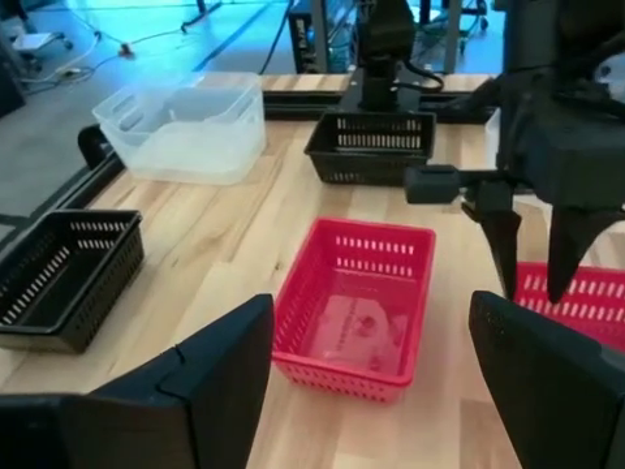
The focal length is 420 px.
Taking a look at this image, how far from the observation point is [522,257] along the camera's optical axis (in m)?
0.425

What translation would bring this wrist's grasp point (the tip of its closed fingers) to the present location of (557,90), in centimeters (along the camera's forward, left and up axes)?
(13.7, -13.2, 10.7)

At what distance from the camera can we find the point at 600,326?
0.352m

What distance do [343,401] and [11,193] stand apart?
2.597 meters

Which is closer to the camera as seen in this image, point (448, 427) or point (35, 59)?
point (448, 427)

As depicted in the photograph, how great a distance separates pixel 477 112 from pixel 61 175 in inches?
95.47

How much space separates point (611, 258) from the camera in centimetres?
40.8

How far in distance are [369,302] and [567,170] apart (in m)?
0.225

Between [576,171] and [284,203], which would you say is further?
[284,203]

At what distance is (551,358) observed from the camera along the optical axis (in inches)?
2.78

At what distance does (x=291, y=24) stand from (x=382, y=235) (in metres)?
2.459

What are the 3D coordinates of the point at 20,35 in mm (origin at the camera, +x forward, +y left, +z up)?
(3961, 2663, 1813)

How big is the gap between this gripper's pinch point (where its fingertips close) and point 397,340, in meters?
0.271

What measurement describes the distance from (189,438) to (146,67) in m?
4.041

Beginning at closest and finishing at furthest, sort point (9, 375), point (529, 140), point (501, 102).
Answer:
point (529, 140)
point (501, 102)
point (9, 375)

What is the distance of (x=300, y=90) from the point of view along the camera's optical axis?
75.2 centimetres

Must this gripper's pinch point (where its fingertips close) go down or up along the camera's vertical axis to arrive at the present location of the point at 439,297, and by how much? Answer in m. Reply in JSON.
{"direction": "down", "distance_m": 0.041}

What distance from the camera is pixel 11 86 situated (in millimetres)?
3159

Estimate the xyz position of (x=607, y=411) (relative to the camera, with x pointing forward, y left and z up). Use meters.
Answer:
(0.058, -0.043, -0.025)

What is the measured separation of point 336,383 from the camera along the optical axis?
31.5 centimetres

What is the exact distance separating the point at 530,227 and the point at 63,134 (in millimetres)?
3056

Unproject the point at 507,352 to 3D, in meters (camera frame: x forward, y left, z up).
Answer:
(0.085, -0.040, -0.024)

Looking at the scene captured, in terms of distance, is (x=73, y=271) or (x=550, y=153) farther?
(x=73, y=271)

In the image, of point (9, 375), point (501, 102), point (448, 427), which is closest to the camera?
point (501, 102)

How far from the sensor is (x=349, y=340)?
370mm

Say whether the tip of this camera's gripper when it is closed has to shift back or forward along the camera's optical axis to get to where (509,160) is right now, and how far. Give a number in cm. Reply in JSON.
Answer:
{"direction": "forward", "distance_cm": 15.3}

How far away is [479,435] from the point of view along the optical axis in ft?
0.993
